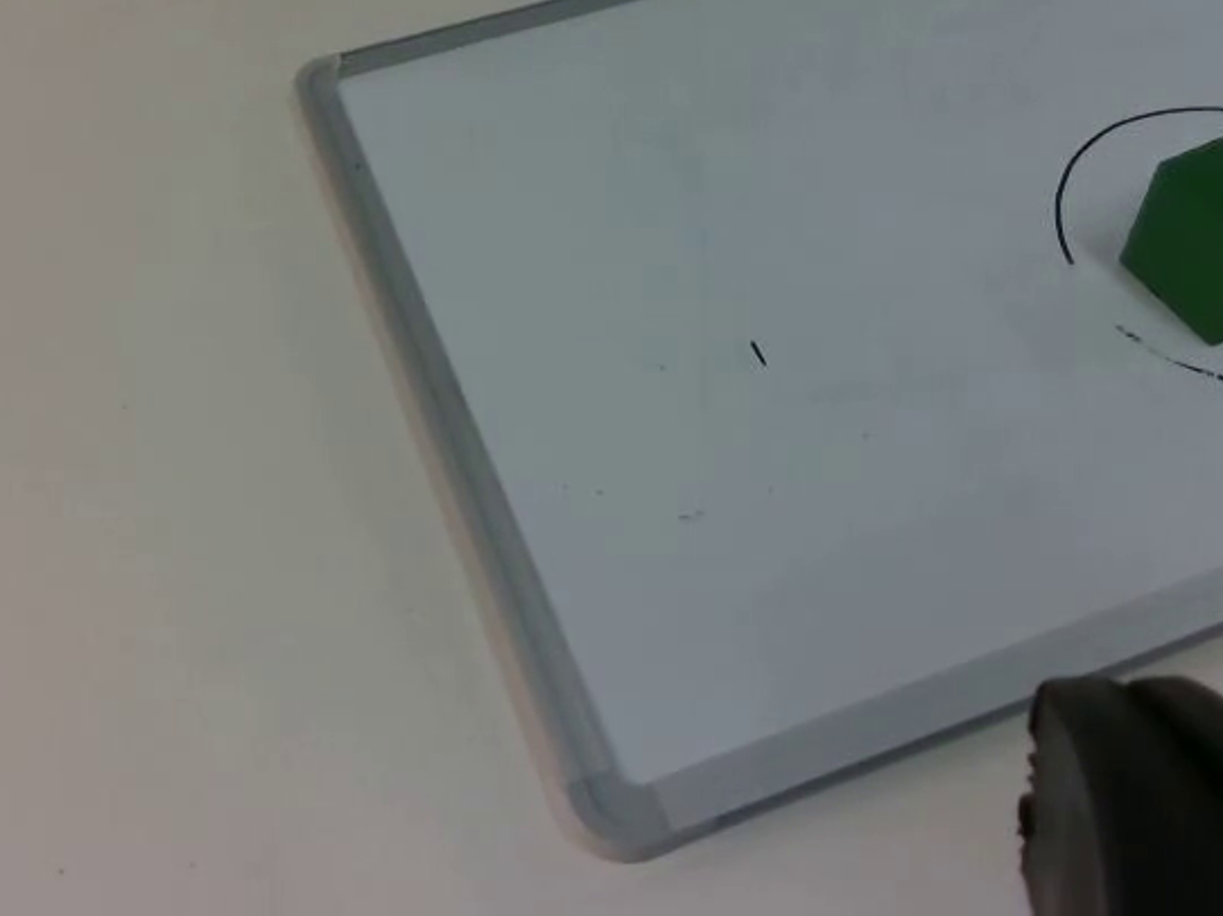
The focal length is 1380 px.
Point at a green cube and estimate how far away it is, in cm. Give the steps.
Location: (1219, 236)
Opposite edges: (1206, 143), (1206, 342)
Apparent span = 342 - 143 = 199 px
True span ~ 7.0 cm
Depth = focal length * true span / apparent span = 1380 * 7.0 / 199 = 48.5 cm
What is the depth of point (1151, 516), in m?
0.454
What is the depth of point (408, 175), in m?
0.578
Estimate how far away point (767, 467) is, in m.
0.472
